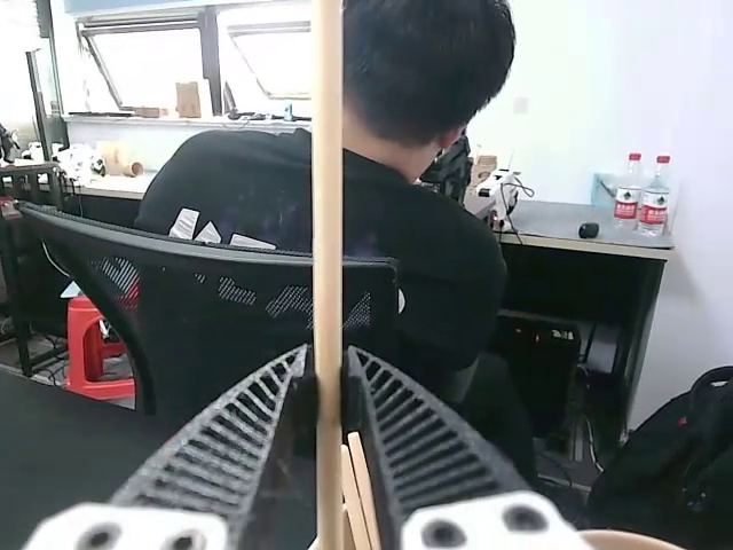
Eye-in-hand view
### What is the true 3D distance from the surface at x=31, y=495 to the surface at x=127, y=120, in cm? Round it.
156

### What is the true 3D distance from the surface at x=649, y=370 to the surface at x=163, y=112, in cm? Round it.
155

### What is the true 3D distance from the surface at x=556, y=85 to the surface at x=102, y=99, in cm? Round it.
147

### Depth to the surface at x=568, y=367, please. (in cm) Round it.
101

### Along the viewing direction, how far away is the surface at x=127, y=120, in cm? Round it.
172

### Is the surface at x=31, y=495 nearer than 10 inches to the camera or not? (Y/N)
N

